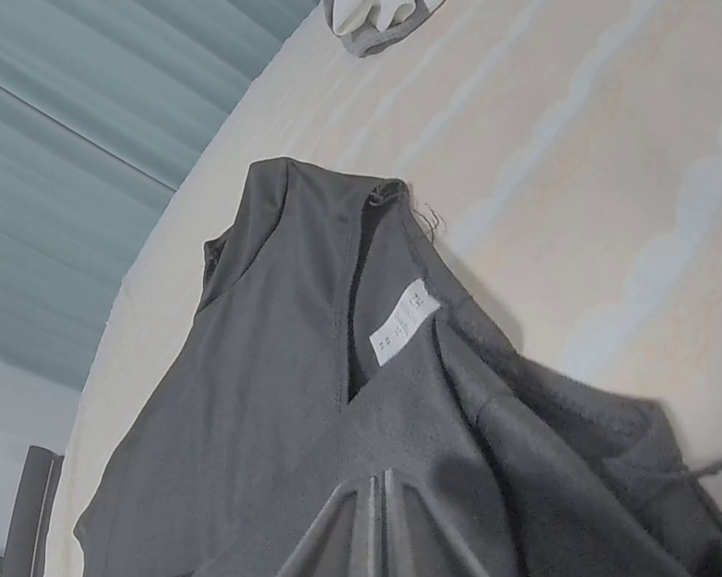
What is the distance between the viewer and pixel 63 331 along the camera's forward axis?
73.94 inches

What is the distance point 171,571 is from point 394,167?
0.305m

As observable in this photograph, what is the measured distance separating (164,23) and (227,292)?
1.466 metres

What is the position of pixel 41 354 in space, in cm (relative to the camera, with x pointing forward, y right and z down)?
(191.6, -194.2, 40.9)

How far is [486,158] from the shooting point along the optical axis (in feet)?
0.563

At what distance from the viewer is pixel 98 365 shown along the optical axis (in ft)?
3.125

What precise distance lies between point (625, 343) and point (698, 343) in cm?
2.1

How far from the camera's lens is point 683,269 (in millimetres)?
89

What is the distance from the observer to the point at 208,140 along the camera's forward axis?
149.9 cm

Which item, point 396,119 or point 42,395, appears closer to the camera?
point 396,119

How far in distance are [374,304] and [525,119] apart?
11.3cm

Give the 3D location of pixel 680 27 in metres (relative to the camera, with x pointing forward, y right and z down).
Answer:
(0.111, 0.135, -0.109)

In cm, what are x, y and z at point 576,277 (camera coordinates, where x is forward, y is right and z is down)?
(11.6, 7.1, -0.3)

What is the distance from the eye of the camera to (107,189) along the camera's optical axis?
1506mm

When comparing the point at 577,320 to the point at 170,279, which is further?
the point at 170,279

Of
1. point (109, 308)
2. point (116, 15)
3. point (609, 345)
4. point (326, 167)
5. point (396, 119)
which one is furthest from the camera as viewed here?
point (109, 308)

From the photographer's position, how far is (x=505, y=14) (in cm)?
21.3

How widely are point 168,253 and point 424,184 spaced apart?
2.285 feet

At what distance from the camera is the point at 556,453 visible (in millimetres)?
82

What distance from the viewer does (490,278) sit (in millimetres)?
143

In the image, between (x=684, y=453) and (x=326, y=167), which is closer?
(x=684, y=453)

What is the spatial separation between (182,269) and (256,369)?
1.253 ft

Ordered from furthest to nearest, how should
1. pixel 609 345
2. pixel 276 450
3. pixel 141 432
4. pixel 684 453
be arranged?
1. pixel 141 432
2. pixel 276 450
3. pixel 609 345
4. pixel 684 453
